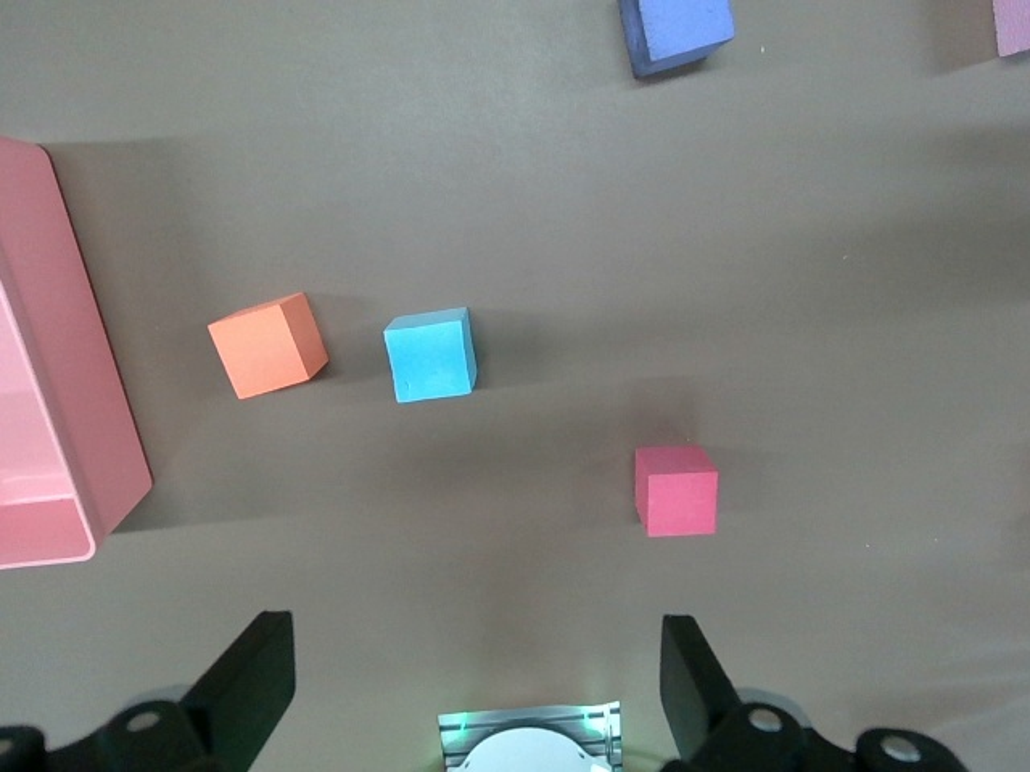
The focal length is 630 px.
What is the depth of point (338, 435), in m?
0.564
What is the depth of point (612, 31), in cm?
46.8
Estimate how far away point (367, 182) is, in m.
0.498
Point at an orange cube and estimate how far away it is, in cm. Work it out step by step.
Location: (269, 346)
Edges: (224, 364), (318, 329)
Size in the image = √((318 − 224)² + (364 − 329)²) = 100 px
Real size ≈ 7.8 cm
Depth = focal length × real size / size in the image = 630 × 7.8 / 100 = 49.1 cm
